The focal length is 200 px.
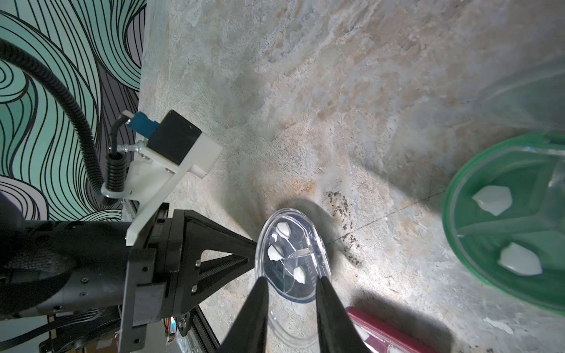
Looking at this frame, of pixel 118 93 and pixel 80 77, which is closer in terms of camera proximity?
pixel 80 77

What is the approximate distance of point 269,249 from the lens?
7.49 inches

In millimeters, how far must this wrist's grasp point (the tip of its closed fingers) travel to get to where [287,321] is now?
138

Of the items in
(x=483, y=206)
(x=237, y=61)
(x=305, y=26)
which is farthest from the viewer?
(x=237, y=61)

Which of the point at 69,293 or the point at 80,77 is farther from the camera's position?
the point at 80,77

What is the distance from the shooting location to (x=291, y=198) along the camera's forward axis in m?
0.190

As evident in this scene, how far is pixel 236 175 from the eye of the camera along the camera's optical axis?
0.238 m

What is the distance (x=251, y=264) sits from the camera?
0.652ft

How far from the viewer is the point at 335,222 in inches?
6.40

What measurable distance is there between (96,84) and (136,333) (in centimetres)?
50.4

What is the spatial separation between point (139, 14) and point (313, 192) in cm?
51.5

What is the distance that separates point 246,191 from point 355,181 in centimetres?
12.7

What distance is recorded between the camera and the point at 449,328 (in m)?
0.121

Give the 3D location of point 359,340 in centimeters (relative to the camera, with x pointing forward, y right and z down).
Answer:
(6.0, 2.2, 4.7)

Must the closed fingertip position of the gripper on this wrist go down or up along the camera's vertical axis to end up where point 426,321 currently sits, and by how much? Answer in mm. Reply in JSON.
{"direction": "down", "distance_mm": 38}

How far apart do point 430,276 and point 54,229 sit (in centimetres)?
24.5

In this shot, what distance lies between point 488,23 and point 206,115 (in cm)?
27.1

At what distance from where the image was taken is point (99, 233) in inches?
5.47

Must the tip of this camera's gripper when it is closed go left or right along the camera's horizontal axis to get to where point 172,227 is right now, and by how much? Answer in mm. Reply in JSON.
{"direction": "left", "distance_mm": 89}

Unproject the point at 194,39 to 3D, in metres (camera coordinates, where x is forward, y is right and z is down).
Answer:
(0.276, -0.128, -0.176)

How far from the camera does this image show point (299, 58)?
174 millimetres

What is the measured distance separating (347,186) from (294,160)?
54 mm

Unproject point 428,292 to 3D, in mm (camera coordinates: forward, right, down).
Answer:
(127, 91, 70)

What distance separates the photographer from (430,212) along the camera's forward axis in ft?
0.403

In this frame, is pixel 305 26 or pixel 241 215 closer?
pixel 305 26

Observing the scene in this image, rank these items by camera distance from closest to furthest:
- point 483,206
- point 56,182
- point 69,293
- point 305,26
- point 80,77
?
point 483,206 < point 69,293 < point 305,26 < point 80,77 < point 56,182

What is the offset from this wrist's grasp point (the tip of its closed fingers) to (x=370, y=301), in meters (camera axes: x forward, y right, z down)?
(0.055, 0.063, 0.039)
